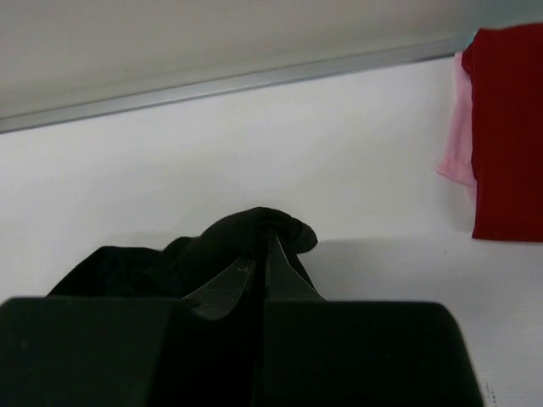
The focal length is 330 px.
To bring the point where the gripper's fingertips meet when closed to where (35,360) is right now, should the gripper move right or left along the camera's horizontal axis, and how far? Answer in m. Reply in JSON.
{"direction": "left", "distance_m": 0.017}

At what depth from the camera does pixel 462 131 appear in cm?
36.2

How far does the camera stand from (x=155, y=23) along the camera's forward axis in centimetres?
37.6

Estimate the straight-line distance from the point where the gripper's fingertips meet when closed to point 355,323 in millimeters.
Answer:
118

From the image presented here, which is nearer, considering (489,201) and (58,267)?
(489,201)

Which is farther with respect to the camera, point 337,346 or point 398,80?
point 398,80

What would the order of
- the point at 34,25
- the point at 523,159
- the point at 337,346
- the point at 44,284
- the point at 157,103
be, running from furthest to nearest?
1. the point at 157,103
2. the point at 44,284
3. the point at 34,25
4. the point at 523,159
5. the point at 337,346

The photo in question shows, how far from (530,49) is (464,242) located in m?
0.194

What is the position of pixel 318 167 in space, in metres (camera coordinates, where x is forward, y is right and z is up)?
(0.389, 0.046, 0.039)

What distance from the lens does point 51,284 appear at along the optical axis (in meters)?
0.401

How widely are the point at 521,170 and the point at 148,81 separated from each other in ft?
1.508

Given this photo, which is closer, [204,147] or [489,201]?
[489,201]

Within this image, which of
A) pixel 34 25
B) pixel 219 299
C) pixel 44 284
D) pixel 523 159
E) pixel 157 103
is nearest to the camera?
pixel 219 299

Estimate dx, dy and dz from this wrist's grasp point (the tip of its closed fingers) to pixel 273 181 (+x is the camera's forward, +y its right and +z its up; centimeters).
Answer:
(24.4, -0.1, 4.3)

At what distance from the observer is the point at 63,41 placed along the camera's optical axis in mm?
389

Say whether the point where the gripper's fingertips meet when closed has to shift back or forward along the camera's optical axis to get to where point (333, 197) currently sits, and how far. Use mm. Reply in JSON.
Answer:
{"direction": "forward", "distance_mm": 225}

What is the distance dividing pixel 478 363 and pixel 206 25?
0.450m

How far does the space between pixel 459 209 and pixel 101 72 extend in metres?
0.473

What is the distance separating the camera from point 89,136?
1.521 ft

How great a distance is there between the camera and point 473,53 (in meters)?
0.335

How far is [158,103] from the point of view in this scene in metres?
0.461

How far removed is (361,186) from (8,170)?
1.597ft

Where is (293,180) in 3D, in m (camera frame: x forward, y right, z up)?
(0.389, 0.016, 0.024)

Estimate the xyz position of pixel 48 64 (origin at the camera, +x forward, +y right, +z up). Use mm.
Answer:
(423, -296, 175)

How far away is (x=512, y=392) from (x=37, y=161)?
615 millimetres

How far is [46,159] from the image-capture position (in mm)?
463

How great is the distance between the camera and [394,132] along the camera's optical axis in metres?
0.387
